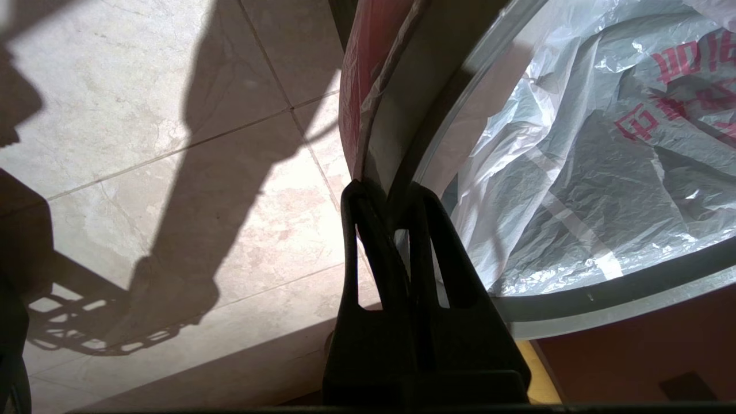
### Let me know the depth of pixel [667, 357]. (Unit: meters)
0.865m from the camera.

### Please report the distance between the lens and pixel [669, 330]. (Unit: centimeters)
89.5cm from the camera.

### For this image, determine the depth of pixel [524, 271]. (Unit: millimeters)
Around 205mm.

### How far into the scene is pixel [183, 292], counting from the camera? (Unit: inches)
Roughly 22.4in.

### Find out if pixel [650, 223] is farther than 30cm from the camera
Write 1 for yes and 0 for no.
0

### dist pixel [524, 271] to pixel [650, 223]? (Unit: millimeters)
Best guess: 68mm.

